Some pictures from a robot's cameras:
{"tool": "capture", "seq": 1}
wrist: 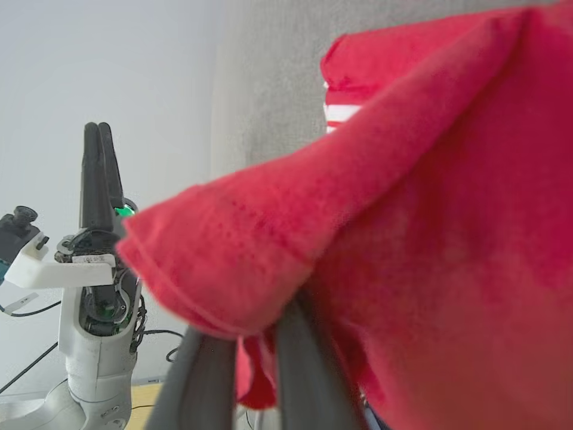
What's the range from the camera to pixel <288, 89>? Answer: 26.1 centimeters.
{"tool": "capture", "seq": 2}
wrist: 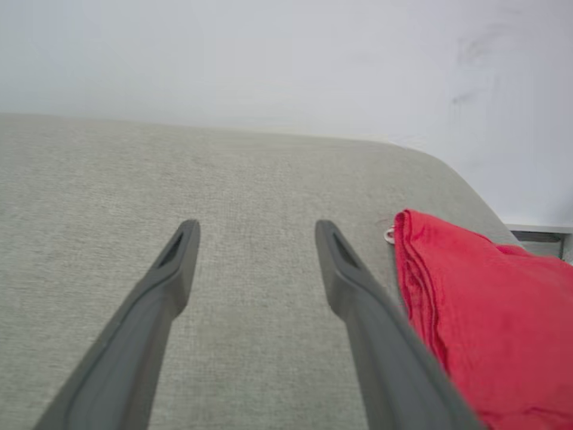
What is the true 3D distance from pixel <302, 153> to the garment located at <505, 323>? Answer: 24.8 centimeters.
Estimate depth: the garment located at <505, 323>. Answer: 19.0 centimeters.
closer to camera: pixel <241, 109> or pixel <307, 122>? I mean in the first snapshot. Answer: Pixel <307, 122>.
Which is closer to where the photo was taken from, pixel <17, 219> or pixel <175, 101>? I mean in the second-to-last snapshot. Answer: Pixel <17, 219>.
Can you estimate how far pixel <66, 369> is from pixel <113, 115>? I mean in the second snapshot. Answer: 48.5 centimeters.
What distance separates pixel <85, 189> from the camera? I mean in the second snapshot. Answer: 24.2 centimeters.
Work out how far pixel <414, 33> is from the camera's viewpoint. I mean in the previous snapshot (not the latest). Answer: 13.6 centimeters.
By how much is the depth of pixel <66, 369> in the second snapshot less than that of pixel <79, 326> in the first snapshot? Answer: 9.3 centimeters.
